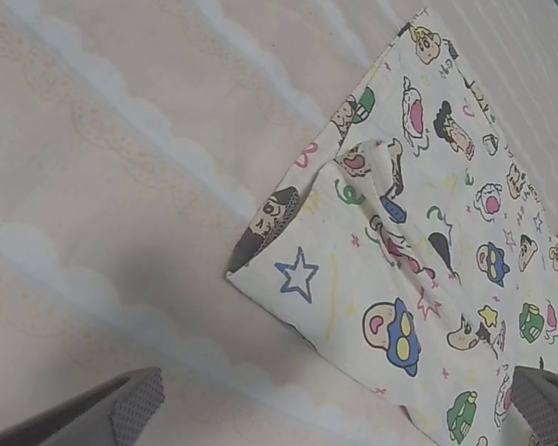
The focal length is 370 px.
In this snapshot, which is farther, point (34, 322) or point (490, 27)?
point (490, 27)

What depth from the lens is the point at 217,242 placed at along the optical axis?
18.2 centimetres

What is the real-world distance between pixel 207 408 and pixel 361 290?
0.333 feet

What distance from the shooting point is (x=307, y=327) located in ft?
0.611

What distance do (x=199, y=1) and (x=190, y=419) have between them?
215 mm

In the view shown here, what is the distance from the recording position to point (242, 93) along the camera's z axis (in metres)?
0.200

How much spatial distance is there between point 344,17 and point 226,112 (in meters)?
0.136

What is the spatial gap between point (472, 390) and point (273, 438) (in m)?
0.187

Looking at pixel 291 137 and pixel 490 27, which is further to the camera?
pixel 490 27

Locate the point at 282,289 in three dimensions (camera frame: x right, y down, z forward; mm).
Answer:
(1, 31, 176)

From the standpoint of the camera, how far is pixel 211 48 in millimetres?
191

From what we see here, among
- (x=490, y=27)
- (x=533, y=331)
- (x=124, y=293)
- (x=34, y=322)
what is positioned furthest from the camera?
(x=490, y=27)

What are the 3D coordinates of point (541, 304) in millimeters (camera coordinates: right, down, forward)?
(316, 106, 382)

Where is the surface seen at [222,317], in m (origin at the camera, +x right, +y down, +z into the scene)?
(-0.027, 0.045, 0.177)

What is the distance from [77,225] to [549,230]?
20.82 inches

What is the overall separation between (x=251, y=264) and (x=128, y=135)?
0.081 metres

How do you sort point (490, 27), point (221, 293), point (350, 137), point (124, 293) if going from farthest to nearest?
1. point (490, 27)
2. point (350, 137)
3. point (221, 293)
4. point (124, 293)

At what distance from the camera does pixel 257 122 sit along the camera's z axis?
20.4cm

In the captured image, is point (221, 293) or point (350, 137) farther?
point (350, 137)

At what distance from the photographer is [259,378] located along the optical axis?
18.2 centimetres

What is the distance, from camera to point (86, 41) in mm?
154

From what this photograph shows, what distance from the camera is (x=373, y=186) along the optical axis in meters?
0.213

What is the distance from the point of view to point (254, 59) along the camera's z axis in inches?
8.12
